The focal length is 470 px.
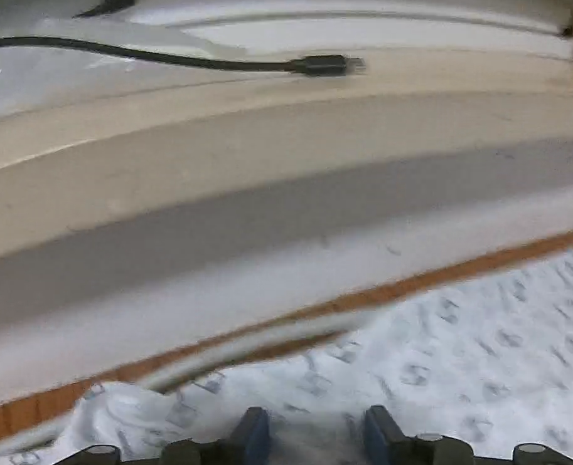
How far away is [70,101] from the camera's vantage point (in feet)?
0.535

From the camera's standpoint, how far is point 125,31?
0.623 ft

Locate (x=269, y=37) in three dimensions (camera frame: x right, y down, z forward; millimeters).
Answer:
(-11, -109, 248)

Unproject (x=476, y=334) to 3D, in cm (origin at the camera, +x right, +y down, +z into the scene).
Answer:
(8.1, 4.2, 18.9)

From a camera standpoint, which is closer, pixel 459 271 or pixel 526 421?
pixel 526 421

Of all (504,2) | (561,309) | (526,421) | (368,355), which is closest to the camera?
(526,421)

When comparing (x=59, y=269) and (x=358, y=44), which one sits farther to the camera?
(x=358, y=44)

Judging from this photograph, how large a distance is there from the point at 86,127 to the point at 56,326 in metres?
0.089

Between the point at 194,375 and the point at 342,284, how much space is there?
0.083 meters

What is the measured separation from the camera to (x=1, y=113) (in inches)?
6.48

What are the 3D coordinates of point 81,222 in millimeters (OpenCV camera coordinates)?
(-56, -4, 121)

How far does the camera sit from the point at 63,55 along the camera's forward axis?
0.171m

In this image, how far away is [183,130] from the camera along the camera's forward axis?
12.5 centimetres

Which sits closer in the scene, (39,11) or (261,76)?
(261,76)

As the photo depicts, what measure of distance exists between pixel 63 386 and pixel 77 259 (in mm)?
59

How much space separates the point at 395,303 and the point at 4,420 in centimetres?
18.0

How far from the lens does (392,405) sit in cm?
15.9

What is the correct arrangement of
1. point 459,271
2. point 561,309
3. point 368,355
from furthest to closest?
point 459,271, point 561,309, point 368,355

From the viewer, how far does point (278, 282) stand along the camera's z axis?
0.208 metres

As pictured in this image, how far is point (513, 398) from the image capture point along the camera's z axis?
0.521ft

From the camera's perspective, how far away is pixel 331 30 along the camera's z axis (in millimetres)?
260

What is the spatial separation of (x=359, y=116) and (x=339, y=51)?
5.40 inches
